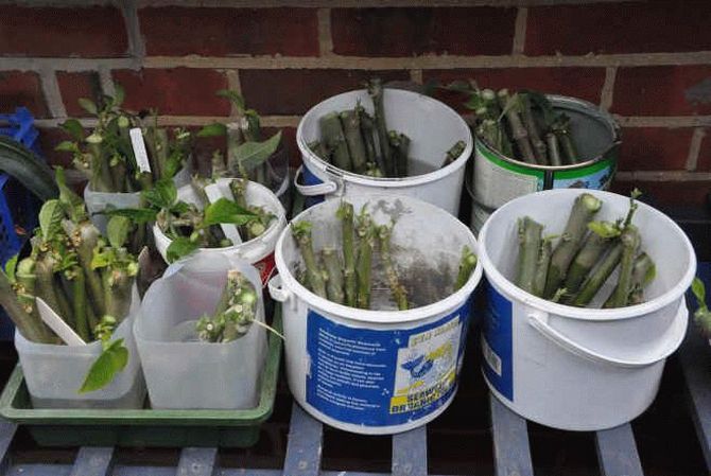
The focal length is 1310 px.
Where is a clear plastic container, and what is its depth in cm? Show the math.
Position in the image: (181, 347)
Opposite edges: (186, 260), (208, 408)
Apparent size = sqrt((208 - 186)^2 + (408 - 260)^2) = 150 px
Actual size: about 14.9 cm
Distance from the camera = focal length * actual size / apparent size = 1310 * 14.9 / 150 = 130.1 cm
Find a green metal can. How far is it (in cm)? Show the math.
Position in the image: (535, 177)
Opposite edges: (471, 196), (619, 129)
Apparent size = sqrt((619 - 471)^2 + (196 - 129)^2) = 162 px
Actual size: about 17.7 cm
Distance from the camera = focal length * actual size / apparent size = 1310 * 17.7 / 162 = 143.1 cm
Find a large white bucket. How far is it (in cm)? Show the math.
Position in the image: (578, 338)
Opposite edges: (555, 425), (612, 194)
Apparent size = sqrt((612 - 555)^2 + (425 - 194)^2) = 238 px
Actual size: about 23.8 cm
Distance from the camera = focal length * actual size / apparent size = 1310 * 23.8 / 238 = 131.0 cm
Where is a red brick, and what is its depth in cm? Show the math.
Position in the image: (422, 32)
Opposite edges: (331, 32), (512, 30)
Apparent size = sqrt((512 - 331)^2 + (32 - 30)^2) = 181 px
Actual size: about 20.8 cm
Distance from the camera = focal length * actual size / apparent size = 1310 * 20.8 / 181 = 150.5 cm
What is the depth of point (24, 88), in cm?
157.6
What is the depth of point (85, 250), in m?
1.30
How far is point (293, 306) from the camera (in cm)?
129.5
